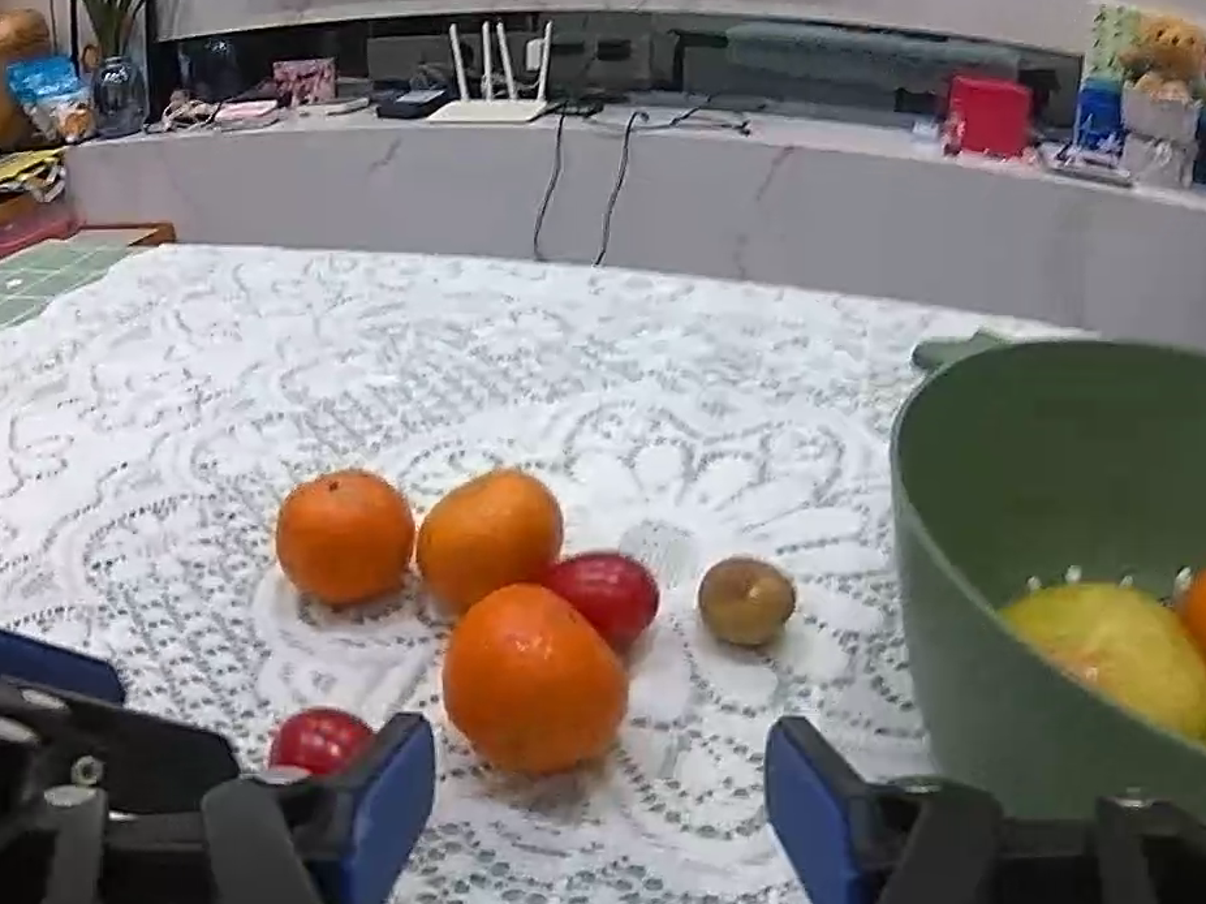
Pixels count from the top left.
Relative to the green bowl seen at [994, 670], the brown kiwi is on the left in the image.
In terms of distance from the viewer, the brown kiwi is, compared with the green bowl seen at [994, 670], farther.
